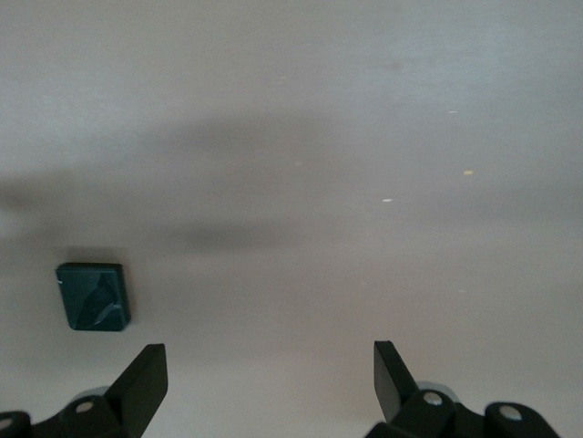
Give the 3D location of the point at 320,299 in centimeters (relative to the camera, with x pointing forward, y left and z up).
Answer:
(40.4, -3.0, -9.1)

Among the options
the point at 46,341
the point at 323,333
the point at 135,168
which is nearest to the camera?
the point at 135,168

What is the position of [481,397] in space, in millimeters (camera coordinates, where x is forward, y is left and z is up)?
(432, -232, -219)

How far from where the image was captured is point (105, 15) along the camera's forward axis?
1.067ft

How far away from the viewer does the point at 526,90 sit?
0.32m

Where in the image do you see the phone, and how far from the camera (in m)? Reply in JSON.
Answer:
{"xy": [93, 297], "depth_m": 0.402}

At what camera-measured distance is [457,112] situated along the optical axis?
33.1 centimetres

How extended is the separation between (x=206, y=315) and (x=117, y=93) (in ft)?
0.85

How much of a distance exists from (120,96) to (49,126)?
8.6 cm

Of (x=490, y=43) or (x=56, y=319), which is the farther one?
(x=56, y=319)

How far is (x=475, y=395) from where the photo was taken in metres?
0.43

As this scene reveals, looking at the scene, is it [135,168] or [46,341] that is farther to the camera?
[46,341]

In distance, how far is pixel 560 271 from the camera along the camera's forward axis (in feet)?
1.23

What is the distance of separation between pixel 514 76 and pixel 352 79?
5.78 inches

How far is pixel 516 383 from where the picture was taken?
1.387 ft

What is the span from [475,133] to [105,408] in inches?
14.00

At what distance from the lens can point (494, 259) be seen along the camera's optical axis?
375mm

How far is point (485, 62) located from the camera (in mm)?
316
